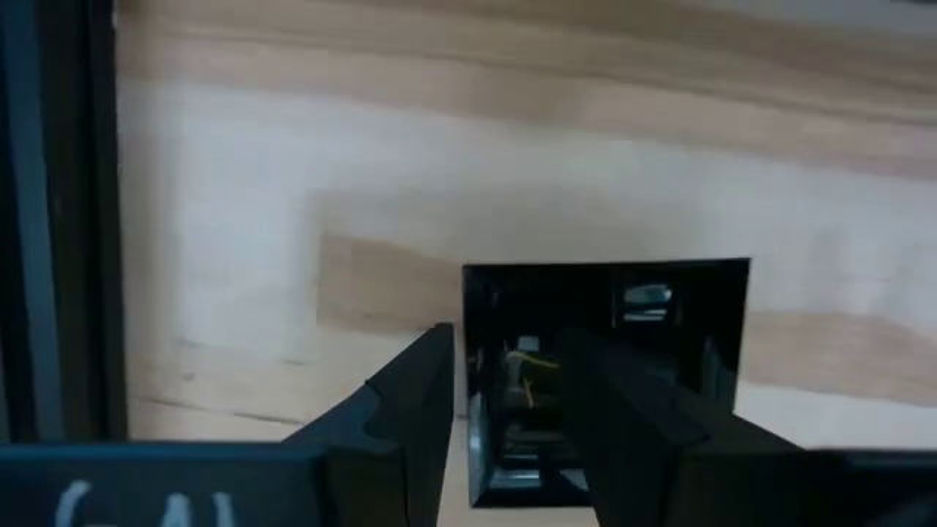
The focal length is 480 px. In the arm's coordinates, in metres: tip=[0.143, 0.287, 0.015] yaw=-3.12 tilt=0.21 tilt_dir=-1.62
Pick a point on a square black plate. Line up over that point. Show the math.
Square black plate: pixel (571, 299)
Spot straight below the gripper: (512, 340)
Offset right in the image ≈ 0.014 m
Offset up in the image ≈ 0.011 m
Image right, in the arm's axes = (cos(yaw), sin(yaw)) = (cos(-3.12), sin(-3.12)) = (-1.000, -0.022)
Image up, in the arm's axes = (-sin(yaw), cos(yaw)) = (0.022, -1.000)
Move = offset right × image right + offset up × image up = 0.014 × (-1.000, -0.022) + 0.011 × (0.022, -1.000) = (-0.014, -0.011) m
Goal = tip + move = (0.143, 0.287) + (-0.014, -0.011) = (0.129, 0.276) m
Distance to move = √((-0.014)² + (-0.011)²) = 0.018 m
Already lined up (within 0.02 m)? 0.018 < 0.02, so yes
